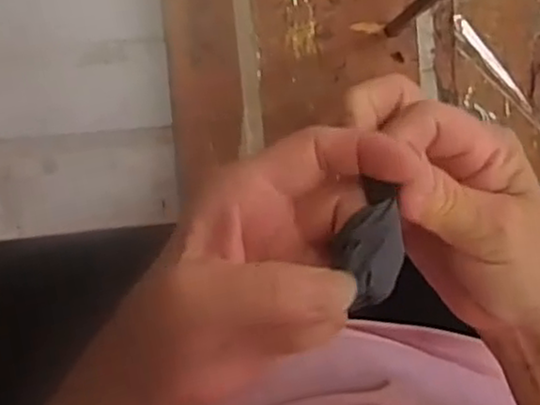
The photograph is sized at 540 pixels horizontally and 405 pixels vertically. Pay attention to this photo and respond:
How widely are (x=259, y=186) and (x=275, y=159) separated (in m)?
0.011

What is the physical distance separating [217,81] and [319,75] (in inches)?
2.16

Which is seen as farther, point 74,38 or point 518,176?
point 74,38

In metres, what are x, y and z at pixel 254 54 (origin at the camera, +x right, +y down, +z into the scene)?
(-0.008, -0.080, 0.379)

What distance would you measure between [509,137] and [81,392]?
192 mm

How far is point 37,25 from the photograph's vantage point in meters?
0.384

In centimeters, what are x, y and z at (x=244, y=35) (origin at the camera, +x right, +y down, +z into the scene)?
(-1.3, -9.0, 37.8)

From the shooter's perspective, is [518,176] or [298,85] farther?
[298,85]

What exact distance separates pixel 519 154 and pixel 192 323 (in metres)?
0.142

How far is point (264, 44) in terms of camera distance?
378mm

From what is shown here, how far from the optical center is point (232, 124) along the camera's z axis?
38.1 cm

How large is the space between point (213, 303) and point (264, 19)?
201 mm

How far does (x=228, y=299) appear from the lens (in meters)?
0.225

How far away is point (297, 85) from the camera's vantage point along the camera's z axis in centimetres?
37.9

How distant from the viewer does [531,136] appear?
1.287ft

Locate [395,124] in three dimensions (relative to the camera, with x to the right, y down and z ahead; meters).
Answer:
(0.047, -0.029, 0.261)

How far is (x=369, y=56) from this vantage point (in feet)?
1.253

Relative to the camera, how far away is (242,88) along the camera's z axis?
14.94 inches

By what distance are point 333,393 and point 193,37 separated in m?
0.198

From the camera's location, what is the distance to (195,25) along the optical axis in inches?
14.92
